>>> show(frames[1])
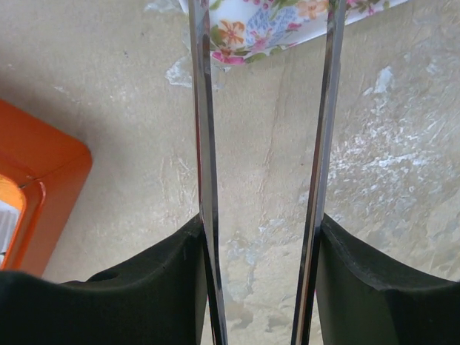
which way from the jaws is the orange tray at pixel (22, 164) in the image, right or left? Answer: left
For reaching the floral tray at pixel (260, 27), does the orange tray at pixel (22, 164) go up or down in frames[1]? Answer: up
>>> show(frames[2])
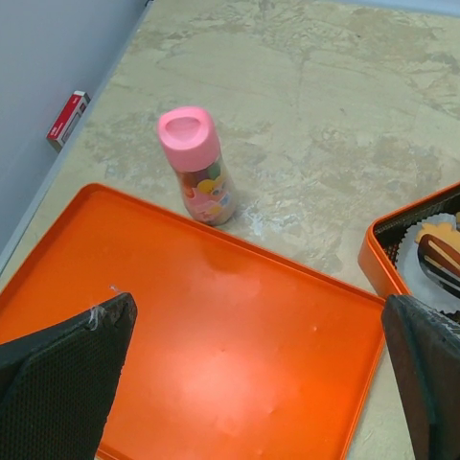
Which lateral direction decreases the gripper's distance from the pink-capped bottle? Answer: left
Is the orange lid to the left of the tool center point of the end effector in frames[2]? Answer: yes
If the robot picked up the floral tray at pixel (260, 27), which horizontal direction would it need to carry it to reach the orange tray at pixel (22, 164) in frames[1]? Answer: left
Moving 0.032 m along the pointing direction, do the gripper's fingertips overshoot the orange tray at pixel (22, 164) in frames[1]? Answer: yes
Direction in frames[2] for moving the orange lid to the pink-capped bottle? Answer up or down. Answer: up
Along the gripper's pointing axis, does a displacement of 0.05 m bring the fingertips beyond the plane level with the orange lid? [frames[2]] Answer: no
